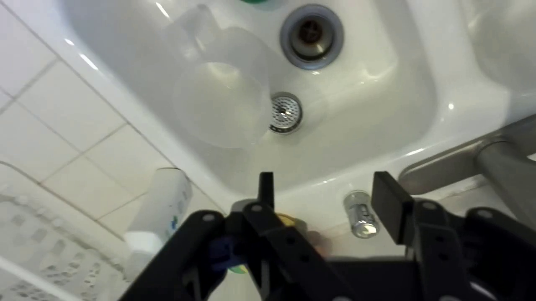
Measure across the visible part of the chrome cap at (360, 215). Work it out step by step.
Actual span ≈ 8.0 cm
Edges: (352, 190), (368, 238)
Apparent span = sqrt((368 - 352)^2 + (238 - 190)^2) = 51 px
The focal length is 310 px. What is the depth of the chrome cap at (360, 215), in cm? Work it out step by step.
Distance = focal length * actual span / apparent span = 310 * 8.0 / 51 = 48.6 cm
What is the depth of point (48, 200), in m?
0.558
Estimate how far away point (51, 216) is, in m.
0.577
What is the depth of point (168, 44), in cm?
37.1
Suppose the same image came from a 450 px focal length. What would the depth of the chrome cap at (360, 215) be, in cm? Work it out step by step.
Distance = focal length * actual span / apparent span = 450 * 8.0 / 51 = 70.6 cm
